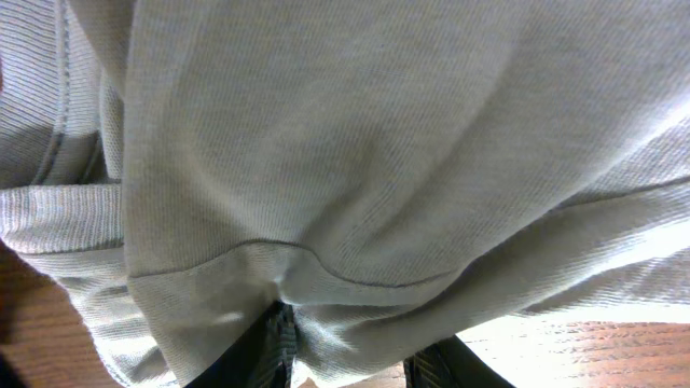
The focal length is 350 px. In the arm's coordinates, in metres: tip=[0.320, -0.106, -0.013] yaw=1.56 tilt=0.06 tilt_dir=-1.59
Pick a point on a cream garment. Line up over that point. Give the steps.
Cream garment: at (405, 163)
Where the gripper would land: (343, 317)
Gap right in the image ≈ 0.011 m
Gap up in the image ≈ 0.050 m
Image right, in the arm's axes = (cos(yaw), sin(yaw)) = (cos(1.56), sin(1.56)) = (0.011, 1.000)
Image up, in the arm's axes = (-sin(yaw), cos(yaw)) = (-1.000, 0.011)
Move = gap right × image right + gap up × image up = 0.011 × (0.011, 1.000) + 0.050 × (-1.000, 0.011) = (-0.050, 0.012) m
Goal = tip + move = (0.320, -0.106) + (-0.050, 0.012) = (0.270, -0.094) m
Distance to move = √((-0.050)² + 0.012²) = 0.051 m
Lined up to begin with (within 0.02 m)? 0.051 ≥ 0.02, so no
